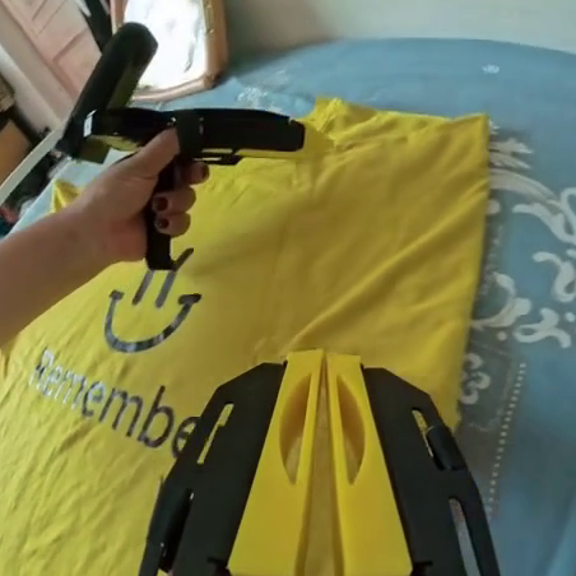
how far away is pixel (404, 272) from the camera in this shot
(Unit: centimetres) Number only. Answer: 25.0
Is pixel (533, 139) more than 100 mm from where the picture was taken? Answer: Yes.
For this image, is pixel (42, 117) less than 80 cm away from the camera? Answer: No.
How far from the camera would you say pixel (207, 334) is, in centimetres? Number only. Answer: 29.3
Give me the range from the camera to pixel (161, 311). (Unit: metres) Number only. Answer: 0.334
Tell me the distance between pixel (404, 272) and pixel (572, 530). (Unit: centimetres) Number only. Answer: 19.9
